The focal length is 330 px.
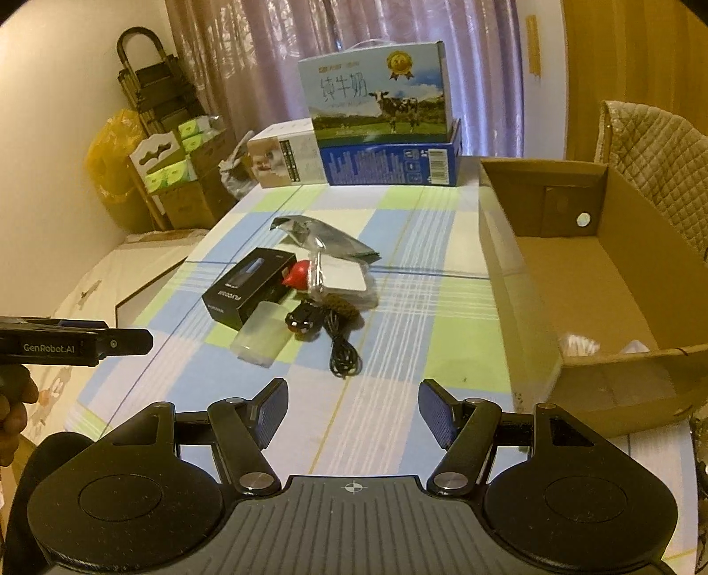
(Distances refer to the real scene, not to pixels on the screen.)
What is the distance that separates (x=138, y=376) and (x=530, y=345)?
0.474m

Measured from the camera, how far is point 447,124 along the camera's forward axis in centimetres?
52.9

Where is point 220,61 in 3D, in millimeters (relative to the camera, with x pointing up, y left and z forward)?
(1409, 758, 1413)

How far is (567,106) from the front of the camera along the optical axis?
54.1 centimetres

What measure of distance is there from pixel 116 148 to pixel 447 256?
1598 millimetres

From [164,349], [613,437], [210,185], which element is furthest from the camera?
[210,185]

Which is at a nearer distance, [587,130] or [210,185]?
[587,130]

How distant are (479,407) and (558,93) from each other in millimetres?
892

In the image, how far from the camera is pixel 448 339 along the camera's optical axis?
0.356 meters

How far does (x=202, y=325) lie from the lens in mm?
449

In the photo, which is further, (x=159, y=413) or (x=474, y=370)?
(x=474, y=370)

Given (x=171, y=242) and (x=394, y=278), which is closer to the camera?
(x=394, y=278)

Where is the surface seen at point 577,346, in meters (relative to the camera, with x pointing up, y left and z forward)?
(-0.041, -0.229, 0.281)

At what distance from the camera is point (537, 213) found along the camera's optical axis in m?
0.421

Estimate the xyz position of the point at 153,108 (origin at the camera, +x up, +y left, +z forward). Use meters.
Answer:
(1.121, 1.124, 1.381)

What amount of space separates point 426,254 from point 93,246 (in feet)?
5.736

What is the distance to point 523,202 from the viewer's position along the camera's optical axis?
0.415 m

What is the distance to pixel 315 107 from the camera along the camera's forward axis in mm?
575

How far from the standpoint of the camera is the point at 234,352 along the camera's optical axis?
389mm

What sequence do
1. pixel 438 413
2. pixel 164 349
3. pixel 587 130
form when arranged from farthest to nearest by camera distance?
pixel 587 130 → pixel 164 349 → pixel 438 413

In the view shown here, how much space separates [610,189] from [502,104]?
115.1cm

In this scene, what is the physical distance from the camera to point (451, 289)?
0.411 metres

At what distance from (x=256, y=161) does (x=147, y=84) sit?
1.454m
